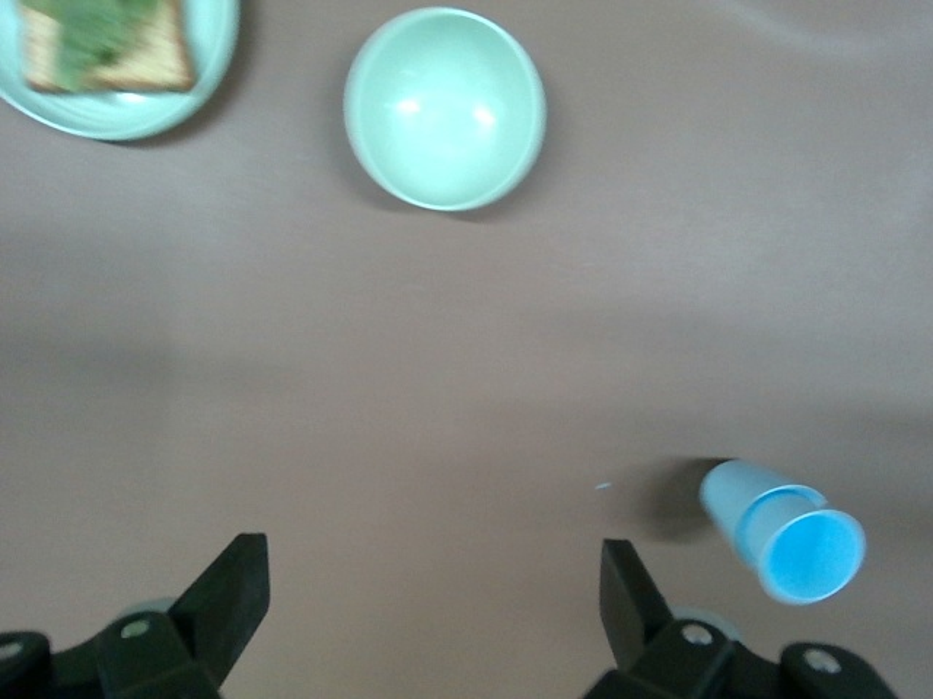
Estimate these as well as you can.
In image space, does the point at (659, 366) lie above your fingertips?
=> Yes.
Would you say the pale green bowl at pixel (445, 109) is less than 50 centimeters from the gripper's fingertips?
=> Yes.
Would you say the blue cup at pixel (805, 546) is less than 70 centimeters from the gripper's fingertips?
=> Yes.
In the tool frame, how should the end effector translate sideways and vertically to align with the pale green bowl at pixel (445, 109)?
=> Left by 1.0 centimeters; up by 22.8 centimeters.
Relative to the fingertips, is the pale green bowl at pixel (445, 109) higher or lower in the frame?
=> Higher.
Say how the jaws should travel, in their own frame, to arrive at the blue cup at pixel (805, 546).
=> Right by 27.4 centimeters; down by 11.3 centimeters; forward by 27.0 centimeters.
